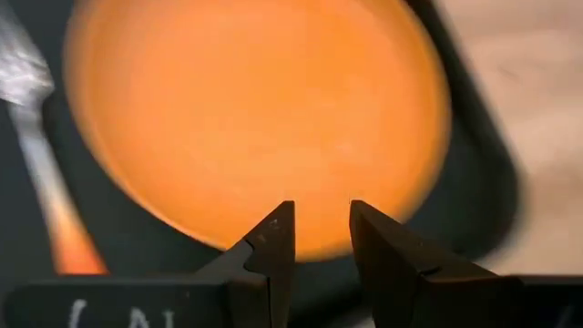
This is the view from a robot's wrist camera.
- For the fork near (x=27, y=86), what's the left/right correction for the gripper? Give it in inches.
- That's 7.5 in to the left.
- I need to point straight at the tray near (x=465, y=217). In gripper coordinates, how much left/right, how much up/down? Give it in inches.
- It's 5.4 in to the right and 2.9 in down.
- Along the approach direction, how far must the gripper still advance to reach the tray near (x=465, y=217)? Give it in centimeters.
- 12.9 cm forward.
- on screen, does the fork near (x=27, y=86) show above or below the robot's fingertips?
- The fork near (x=27, y=86) appears above the robot's fingertips in the image.
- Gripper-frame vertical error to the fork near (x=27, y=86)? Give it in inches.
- Shift 1.6 in up.
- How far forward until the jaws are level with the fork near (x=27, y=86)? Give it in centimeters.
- About 10.6 cm, forward only.
